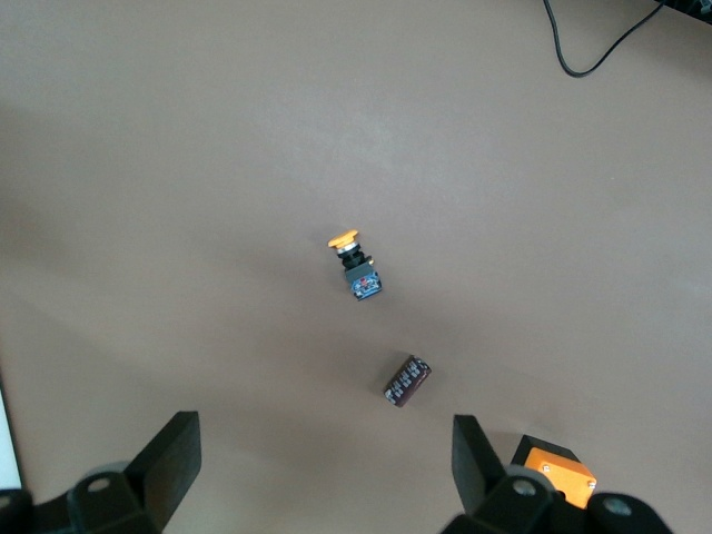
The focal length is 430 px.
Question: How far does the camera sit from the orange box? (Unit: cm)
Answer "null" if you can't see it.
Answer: 50.8cm

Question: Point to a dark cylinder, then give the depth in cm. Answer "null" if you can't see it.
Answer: (407, 379), 53.2cm

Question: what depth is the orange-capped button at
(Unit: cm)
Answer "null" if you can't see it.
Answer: 51.2cm

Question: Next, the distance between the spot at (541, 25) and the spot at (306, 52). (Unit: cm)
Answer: 27.5cm

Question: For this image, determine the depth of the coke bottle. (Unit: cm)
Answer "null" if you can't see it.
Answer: null

